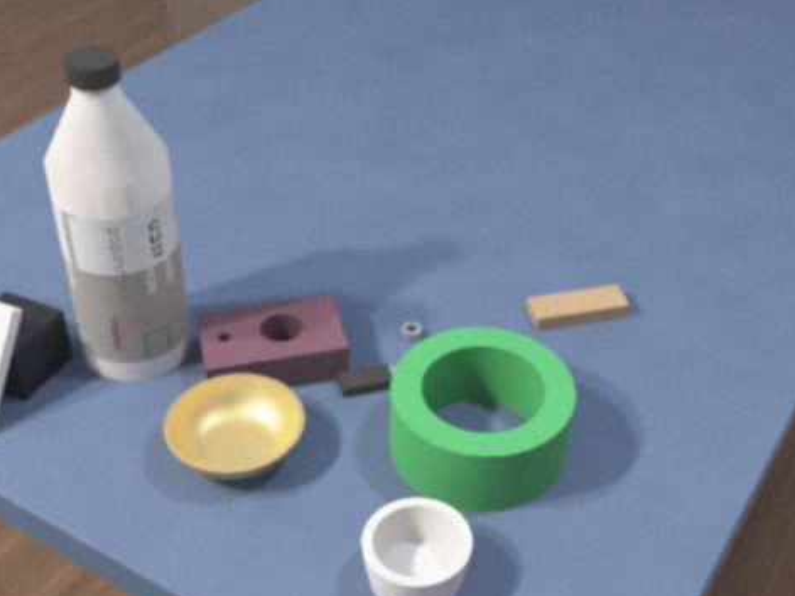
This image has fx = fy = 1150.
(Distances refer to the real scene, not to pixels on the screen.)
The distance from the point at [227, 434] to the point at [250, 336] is 0.07 meters.
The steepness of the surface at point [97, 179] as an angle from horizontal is 63 degrees.
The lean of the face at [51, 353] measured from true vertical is 0 degrees.
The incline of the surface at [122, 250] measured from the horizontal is 90 degrees.
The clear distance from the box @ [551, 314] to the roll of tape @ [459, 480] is 0.06 meters.
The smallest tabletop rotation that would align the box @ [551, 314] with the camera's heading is 76 degrees.
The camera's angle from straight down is 51 degrees.
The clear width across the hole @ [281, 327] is 0.03 meters.
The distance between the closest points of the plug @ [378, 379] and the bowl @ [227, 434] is 0.04 meters.
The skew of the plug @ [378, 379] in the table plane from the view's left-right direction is 16 degrees.
